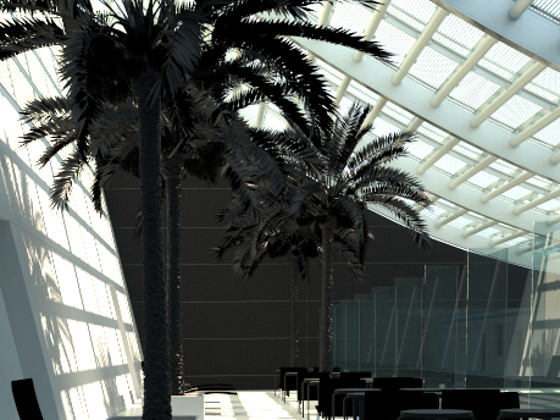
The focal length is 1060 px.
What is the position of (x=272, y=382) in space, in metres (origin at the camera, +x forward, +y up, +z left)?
(35.86, -5.73, 0.23)

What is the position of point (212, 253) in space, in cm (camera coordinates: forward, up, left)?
(3397, -135, 210)

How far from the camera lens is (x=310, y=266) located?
119ft

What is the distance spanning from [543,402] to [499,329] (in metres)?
2.97

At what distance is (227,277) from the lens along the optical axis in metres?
36.2

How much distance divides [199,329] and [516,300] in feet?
76.4

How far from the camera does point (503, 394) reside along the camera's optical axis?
11.9 m

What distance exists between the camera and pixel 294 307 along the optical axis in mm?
33055

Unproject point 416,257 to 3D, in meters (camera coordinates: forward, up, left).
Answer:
(36.68, -1.60, -4.59)

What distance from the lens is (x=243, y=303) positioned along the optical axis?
36129 millimetres

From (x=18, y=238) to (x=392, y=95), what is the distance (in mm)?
10823

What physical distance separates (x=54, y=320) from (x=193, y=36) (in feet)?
26.5

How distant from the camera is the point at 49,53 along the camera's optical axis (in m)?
29.0

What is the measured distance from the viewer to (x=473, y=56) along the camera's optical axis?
20.5m

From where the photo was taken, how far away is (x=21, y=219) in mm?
16523

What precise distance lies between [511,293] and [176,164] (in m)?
6.14

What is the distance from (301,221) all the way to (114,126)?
31.8 feet

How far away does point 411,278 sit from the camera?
64.6 feet
